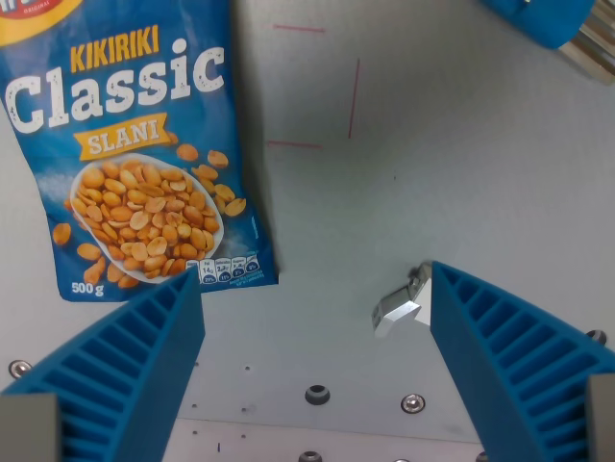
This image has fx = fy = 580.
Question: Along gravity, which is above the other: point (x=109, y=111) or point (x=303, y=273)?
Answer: Point (x=109, y=111)

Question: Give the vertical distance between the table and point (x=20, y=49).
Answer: 2.8 cm

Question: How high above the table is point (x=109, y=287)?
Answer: 2.2 cm

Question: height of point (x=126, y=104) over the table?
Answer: 3.3 cm

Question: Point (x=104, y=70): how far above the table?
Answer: 3.1 cm

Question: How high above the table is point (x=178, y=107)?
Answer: 3.5 cm

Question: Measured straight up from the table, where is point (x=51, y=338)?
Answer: 0.0 cm

